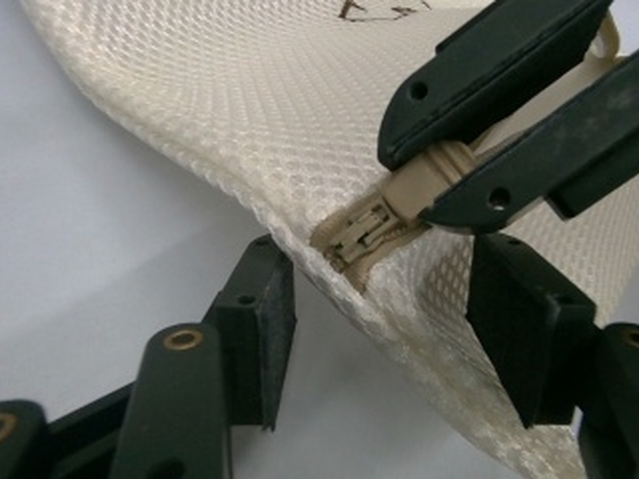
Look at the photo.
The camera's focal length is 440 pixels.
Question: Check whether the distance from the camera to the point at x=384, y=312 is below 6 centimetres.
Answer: no

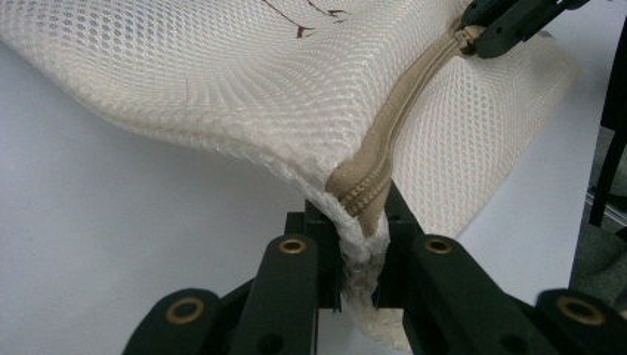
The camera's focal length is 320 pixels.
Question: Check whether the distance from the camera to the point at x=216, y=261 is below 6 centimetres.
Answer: no

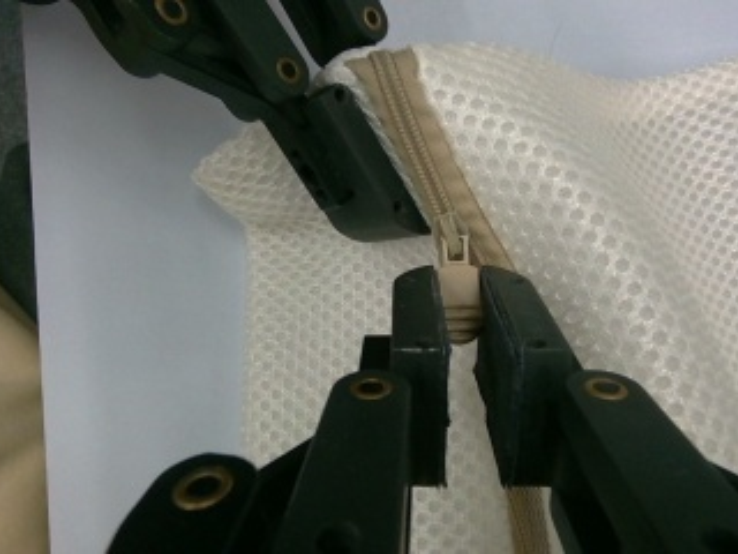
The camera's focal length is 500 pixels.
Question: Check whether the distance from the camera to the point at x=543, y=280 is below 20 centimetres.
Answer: yes

